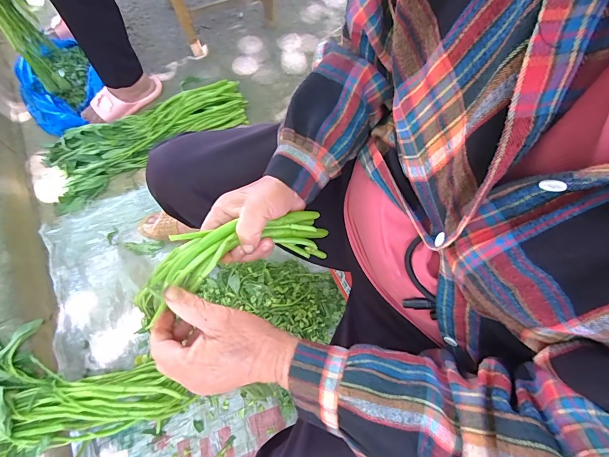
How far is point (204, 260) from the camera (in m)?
0.327
